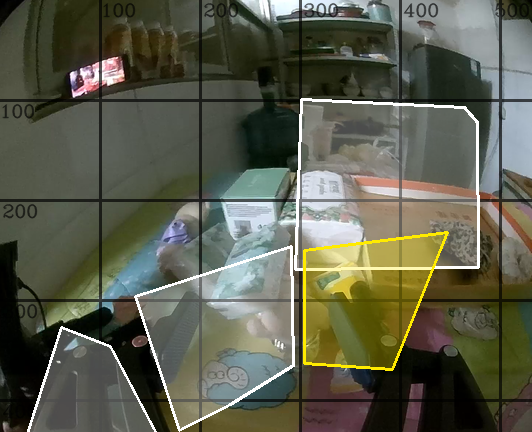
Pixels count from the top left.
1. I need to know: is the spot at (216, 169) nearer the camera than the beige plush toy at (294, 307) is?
no
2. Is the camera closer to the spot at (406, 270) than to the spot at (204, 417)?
no
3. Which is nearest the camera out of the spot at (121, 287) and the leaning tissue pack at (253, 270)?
the leaning tissue pack at (253, 270)
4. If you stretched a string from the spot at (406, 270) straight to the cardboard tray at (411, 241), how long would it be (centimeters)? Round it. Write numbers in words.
five centimetres
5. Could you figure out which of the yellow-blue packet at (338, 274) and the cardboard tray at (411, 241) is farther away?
the cardboard tray
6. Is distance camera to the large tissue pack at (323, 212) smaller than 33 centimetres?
yes
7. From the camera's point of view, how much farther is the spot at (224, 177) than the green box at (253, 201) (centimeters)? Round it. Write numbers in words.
twenty-five centimetres
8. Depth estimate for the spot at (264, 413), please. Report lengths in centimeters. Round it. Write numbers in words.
eleven centimetres
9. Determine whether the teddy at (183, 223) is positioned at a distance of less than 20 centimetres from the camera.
no
